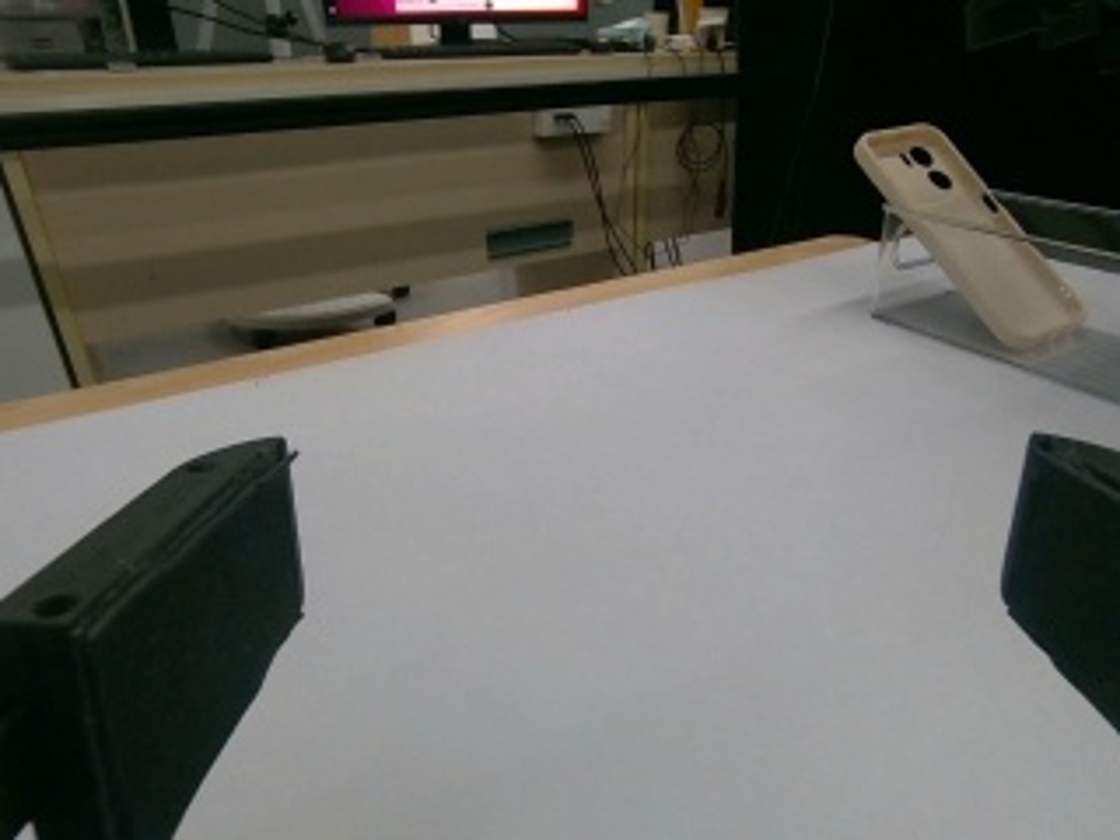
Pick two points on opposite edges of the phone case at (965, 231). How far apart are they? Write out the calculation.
Real size: about 17.3 cm
Edges: (882, 130), (1056, 340)
Size in the image = sqrt((1056 - 882)^2 + (340 - 130)^2) = 273 px
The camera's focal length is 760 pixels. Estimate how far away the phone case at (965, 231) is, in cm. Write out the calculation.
Distance = focal length * real size / size in the image = 760 * 17.3 / 273 = 48.2 cm
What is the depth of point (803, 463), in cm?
33.5
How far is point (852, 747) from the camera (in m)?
0.202
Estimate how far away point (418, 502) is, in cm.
31.5
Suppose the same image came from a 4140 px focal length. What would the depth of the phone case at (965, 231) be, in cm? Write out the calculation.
Distance = focal length * real size / size in the image = 4140 * 17.3 / 273 = 262.4 cm
